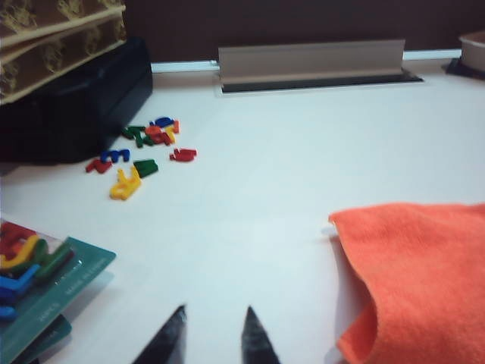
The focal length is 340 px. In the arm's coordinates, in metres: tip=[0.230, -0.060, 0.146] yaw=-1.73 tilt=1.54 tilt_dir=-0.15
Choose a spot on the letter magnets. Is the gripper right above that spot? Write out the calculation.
Letter magnets: at (145, 167)
Going straight down, the gripper lands: below the image
Gap right in the image ≈ -0.116 m
Gap up in the image ≈ 0.280 m
Image right, in the arm's axes = (cos(yaw), sin(yaw)) = (cos(-1.73), sin(-1.73)) = (-0.159, -0.987)
Image up, in the arm's axes = (-sin(yaw), cos(yaw)) = (0.987, -0.159)
Move = gap right × image right + gap up × image up = -0.116 × (-0.159, -0.987) + 0.280 × (0.987, -0.159) = (0.295, 0.070) m
Goal = tip + move = (0.230, -0.060) + (0.295, 0.070) = (0.525, 0.010) m
Distance to move = √(0.295² + 0.070²) = 0.303 m
Lined up (within 0.02 m)? 0.303 ≥ 0.02, so no
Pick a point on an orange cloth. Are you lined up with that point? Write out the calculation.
Orange cloth: at (417, 281)
Going straight down, the gripper lands: below the image
Gap right in the image ≈ 0.106 m
Gap up in the image ≈ 0.087 m
Image right, in the arm's axes = (cos(yaw), sin(yaw)) = (cos(-1.73), sin(-1.73)) = (-0.159, -0.987)
Image up, in the arm's axes = (-sin(yaw), cos(yaw)) = (0.987, -0.159)
Move = gap right × image right + gap up × image up = 0.106 × (-0.159, -0.987) + 0.087 × (0.987, -0.159) = (0.069, -0.118) m
Goal = tip + move = (0.230, -0.060) + (0.069, -0.118) = (0.299, -0.178) m
Distance to move = √(0.069² + (-0.118)²) = 0.137 m
Lined up (within 0.02 m)? 0.137 ≥ 0.02, so no
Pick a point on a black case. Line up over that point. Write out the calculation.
Black case: at (76, 105)
Going straight down, the gripper lands: below the image
Gap right in the image ≈ -0.186 m
Gap up in the image ≈ 0.304 m
Image right, in the arm's axes = (cos(yaw), sin(yaw)) = (cos(-1.73), sin(-1.73)) = (-0.159, -0.987)
Image up, in the arm's axes = (-sin(yaw), cos(yaw)) = (0.987, -0.159)
Move = gap right × image right + gap up × image up = -0.186 × (-0.159, -0.987) + 0.304 × (0.987, -0.159) = (0.330, 0.135) m
Goal = tip + move = (0.230, -0.060) + (0.330, 0.135) = (0.560, 0.075) m
Distance to move = √(0.330² + 0.135²) = 0.357 m
Already lined up (within 0.02 m)? 0.357 ≥ 0.02, so no
